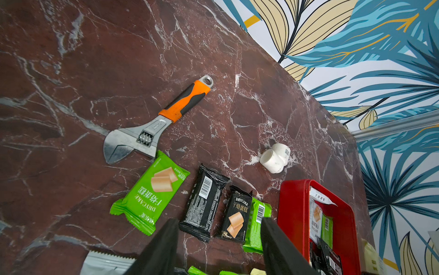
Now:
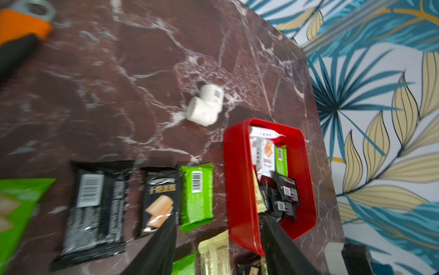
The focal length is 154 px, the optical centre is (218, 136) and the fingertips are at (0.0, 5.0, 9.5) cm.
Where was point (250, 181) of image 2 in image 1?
[305, 234]
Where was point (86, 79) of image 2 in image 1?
[214, 120]
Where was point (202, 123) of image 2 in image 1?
[271, 170]
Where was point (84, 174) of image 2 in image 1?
[205, 175]
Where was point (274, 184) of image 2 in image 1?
[319, 251]
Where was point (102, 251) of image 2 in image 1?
[199, 234]
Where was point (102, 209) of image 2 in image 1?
[207, 203]
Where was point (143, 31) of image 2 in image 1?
[246, 99]
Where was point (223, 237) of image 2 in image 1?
out of view
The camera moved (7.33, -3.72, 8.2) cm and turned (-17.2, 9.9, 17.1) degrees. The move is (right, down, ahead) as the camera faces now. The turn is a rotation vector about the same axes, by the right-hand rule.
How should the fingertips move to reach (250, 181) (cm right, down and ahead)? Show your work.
Match in image 1: (305, 234)
Lens distortion: small
Without the rotation = (305, 234) rotated by (17.2, -9.9, -17.1) degrees = (280, 154)
Shift in x = 280 - 250 = 30 px
Pixels from centre = 280 - 218 = 62 px
Depth = (focal length × move right - pixels from centre × move ahead) / shift = (154 × 7.33 - 62 × 8.2) / 30 = (1128.82 - 508.4) / 30 = 620.42 / 30 = 20.7 cm
Right of the camera ≈ 4.2 cm
Down from the camera ≈ 5.7 cm
From the fingertips = (right, down, depth) - fingertips = (4.2, 5.7, 20.7) - (0.0, 5.0, 9.5) = (4.2, 0.7, 11.2) cm
Would closing now pinch that exact spot? no
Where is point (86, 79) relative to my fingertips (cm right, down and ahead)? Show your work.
Match in image 1: (214, 120)
Lens distortion: small
Without the rotation = (214, 120) rotated by (17.2, -9.9, -17.1) degrees = (173, 76)
Shift in x = 173 - 86 = 87 px
Pixels from centre = 173 - 218 = -45 px
Depth = (focal length × move right - pixels from centre × move ahead) / shift = (154 × 7.33 - (-45) × 8.2) / 87 = (1128.82 - (-369)) / 87 = 1497.82 / 87 = 17.2 cm
Right of the camera ≈ -14.9 cm
Down from the camera ≈ -6.0 cm
From the fingertips = (right, down, depth) - fingertips = (-14.9, -6.0, 17.2) - (0.0, 5.0, 9.5) = (-14.9, -11.0, 7.7) cm
Would closing now pinch that exact spot? no
